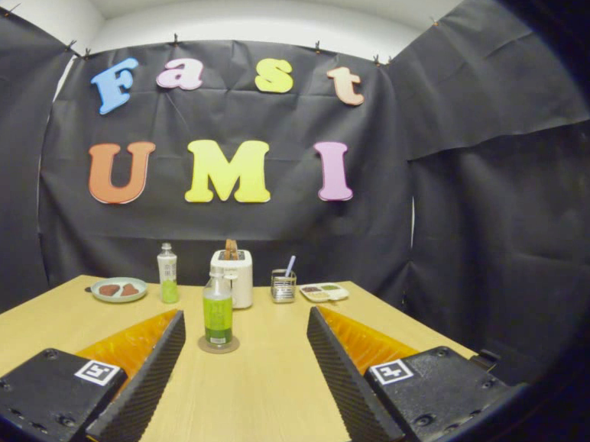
For the white compartmented tray near 325,291 versus the small round brownish coaster near 214,349, the deeper object is the white compartmented tray.
The distance between the lens and the point at 319,75 is 1.10 meters.
The estimated depth of the point at 231,233 from the camera is 0.95 meters.
In this image, the depth of the point at 361,197 is roughly 1.12 meters.
The point at 105,61 sits 0.73 meters from the camera.
